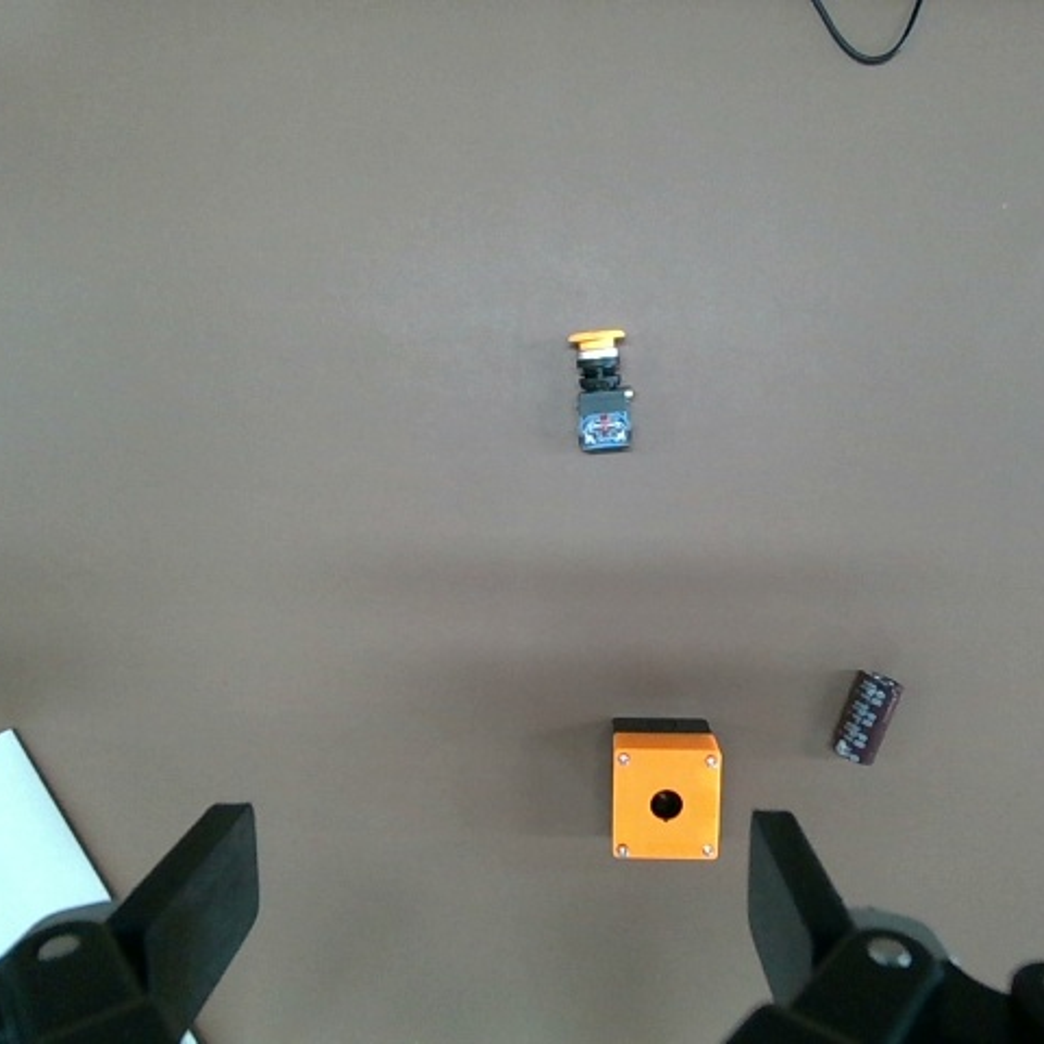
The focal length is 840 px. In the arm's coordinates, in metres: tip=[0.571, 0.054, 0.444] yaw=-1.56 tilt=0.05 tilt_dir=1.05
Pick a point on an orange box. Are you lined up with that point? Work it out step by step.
Orange box: at (670, 762)
Going straight down, the gripper lands at: (570, 550)
Error right in the image: about 0.066 m
Error up in the image: about -0.137 m
Image right, in the arm's axes = (cos(yaw), sin(yaw)) = (cos(-1.56), sin(-1.56)) = (0.011, -1.000)
Image up, in the arm's axes = (-sin(yaw), cos(yaw)) = (1.000, 0.011)
Move = error right * image right + error up * image up = 0.066 * (0.011, -1.000) + (-0.137) * (1.000, 0.011) = (-0.136, -0.068) m
Target = tip + move = (0.571, 0.054) + (-0.136, -0.068) = (0.435, -0.014) m
Length of the move = sqrt((-0.136)^2 + (-0.068)^2) = 0.152 m
Lined up (within 0.02 m)? 0.152 >= 0.02, so no
